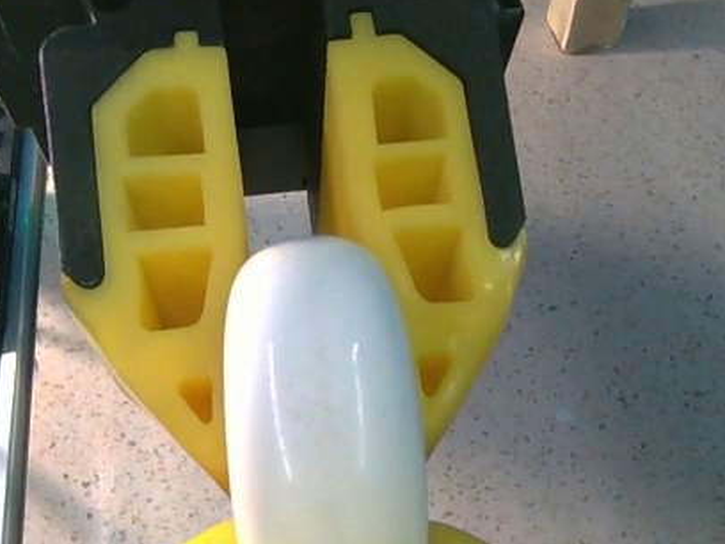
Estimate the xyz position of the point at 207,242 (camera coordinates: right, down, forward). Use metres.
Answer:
(-0.021, -0.004, 0.094)

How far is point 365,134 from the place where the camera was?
10.1 cm

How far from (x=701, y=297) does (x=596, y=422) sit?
100 millimetres

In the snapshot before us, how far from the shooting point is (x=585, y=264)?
0.408 meters

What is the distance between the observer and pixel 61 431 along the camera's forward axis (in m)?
0.365

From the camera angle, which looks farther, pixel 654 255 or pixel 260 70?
pixel 654 255

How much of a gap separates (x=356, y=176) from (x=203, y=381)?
0.116ft

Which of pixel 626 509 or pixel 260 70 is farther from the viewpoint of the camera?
pixel 626 509

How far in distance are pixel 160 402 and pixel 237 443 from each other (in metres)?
0.024

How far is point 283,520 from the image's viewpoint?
0.065 meters

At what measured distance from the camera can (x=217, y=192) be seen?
0.096m

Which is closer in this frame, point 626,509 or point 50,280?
point 626,509

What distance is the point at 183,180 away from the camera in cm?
9.6

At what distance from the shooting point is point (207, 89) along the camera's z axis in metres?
0.098

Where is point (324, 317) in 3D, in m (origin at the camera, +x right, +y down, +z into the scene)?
(-0.004, 0.005, 0.072)

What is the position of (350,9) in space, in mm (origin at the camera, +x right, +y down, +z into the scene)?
(-2, -39, 105)

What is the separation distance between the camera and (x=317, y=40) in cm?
11.4

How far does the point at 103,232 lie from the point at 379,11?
0.051 m

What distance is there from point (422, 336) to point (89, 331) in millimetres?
44

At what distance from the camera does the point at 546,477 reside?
34.1 centimetres

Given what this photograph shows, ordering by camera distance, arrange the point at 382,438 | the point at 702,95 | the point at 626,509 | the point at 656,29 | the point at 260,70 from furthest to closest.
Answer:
the point at 656,29 → the point at 702,95 → the point at 626,509 → the point at 260,70 → the point at 382,438

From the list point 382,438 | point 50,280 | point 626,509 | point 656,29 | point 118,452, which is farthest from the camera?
point 656,29

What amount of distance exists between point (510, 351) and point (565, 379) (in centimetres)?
3.2
